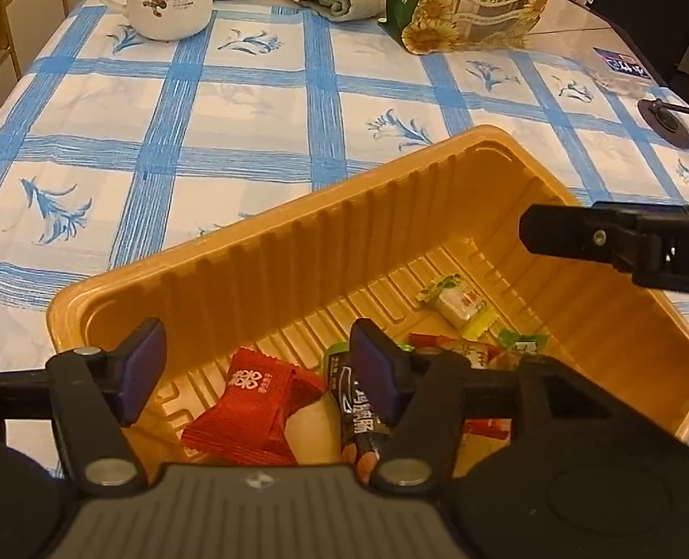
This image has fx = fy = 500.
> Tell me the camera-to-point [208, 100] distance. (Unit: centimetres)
35.8 cm.
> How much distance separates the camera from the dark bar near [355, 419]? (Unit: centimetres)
22.2 cm.
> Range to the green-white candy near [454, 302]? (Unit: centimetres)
27.9 cm.
